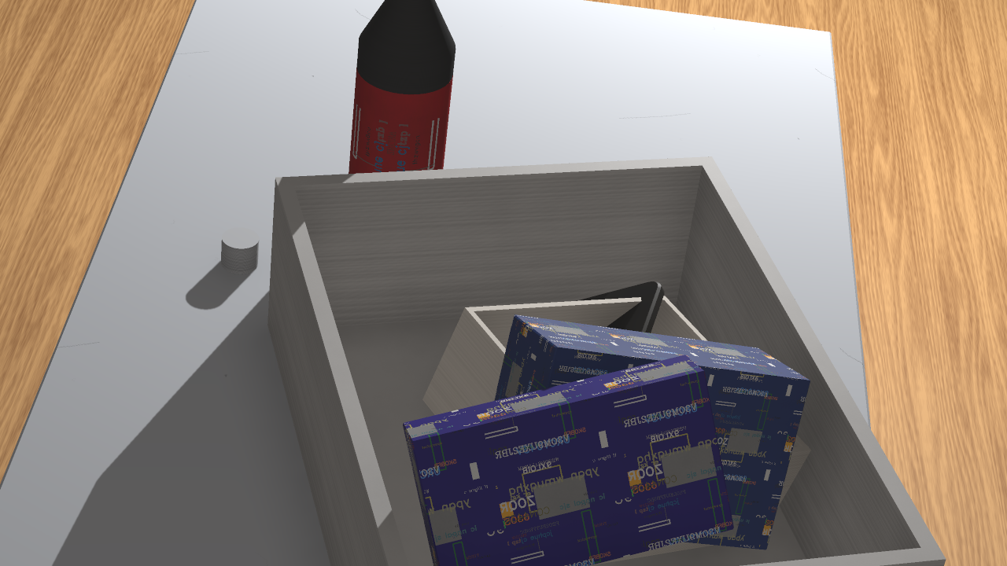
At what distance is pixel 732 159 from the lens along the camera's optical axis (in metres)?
1.708

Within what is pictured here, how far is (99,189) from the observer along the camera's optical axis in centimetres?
271.1

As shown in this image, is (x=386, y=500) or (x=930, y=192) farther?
(x=930, y=192)

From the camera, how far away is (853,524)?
126.2 cm

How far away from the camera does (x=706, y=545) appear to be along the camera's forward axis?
1309mm

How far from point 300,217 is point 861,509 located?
394 millimetres

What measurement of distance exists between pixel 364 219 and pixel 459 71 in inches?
14.78

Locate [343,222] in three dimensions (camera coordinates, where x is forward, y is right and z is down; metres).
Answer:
(1.425, -0.105, -0.039)

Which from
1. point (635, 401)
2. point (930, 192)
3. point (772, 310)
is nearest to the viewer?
point (635, 401)

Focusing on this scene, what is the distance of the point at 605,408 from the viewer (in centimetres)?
114.8

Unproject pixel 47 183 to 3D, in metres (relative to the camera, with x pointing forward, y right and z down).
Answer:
(2.709, -0.568, -0.124)

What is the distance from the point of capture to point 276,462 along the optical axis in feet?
4.462

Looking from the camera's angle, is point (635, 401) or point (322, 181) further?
point (322, 181)

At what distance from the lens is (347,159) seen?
64.95 inches

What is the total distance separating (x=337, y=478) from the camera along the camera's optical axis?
1.249m

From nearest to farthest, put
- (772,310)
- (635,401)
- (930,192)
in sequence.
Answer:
1. (635,401)
2. (772,310)
3. (930,192)

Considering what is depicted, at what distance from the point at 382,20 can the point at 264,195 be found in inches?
7.32

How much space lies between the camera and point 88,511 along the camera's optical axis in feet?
4.286

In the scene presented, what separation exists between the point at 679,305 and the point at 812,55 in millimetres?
414

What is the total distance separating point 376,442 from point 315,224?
15.2cm

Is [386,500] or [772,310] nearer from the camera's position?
[386,500]

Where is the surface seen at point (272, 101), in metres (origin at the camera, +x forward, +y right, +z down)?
(1.706, -0.181, -0.142)

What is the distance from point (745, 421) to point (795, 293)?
33.2cm
